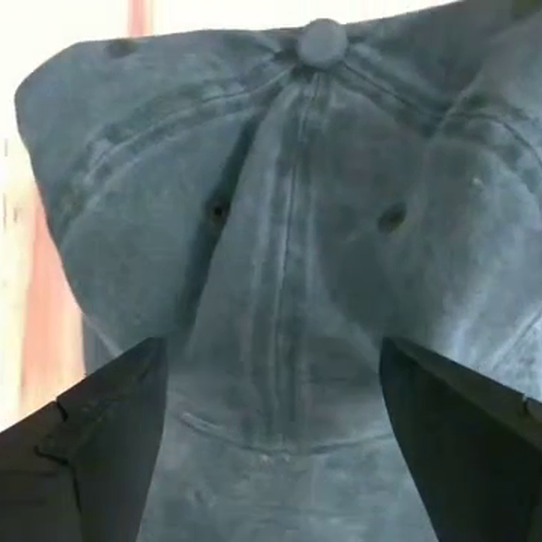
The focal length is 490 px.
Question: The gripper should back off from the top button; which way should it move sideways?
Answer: left

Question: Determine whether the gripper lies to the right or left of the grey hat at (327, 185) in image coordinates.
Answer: left

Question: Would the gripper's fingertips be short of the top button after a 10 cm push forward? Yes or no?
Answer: no

